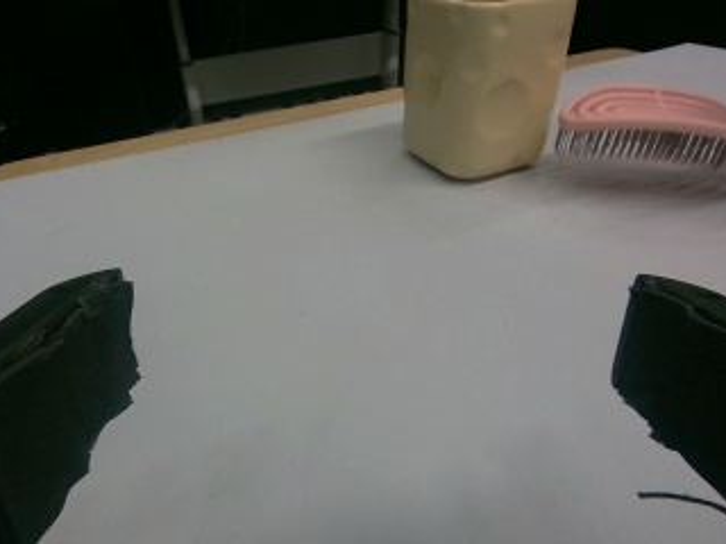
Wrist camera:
Operator: distance from camera to point (368, 44)?
Robot: about 1.788 metres
Operator: What distance is point (659, 168) from the camera at?
Robot: about 0.357 metres
Operator: What's the depth of point (191, 502) in this frame?
Robot: about 0.159 metres
Operator: Compute the depth of point (532, 270) in camera coordinates.
Robot: about 0.263 metres
Operator: Determine whether point (393, 515) or point (429, 291) is closer to the camera.
Robot: point (393, 515)
Operator: How far is point (429, 291) to point (532, 270)?
Robot: about 0.057 metres
Operator: Is point (536, 250) more than 0.15 metres from where the picture was taken? (yes/no)
Robot: yes
Operator: Based on this photo, what's the distance between point (191, 502) and point (393, 515)?
Robot: about 0.067 metres
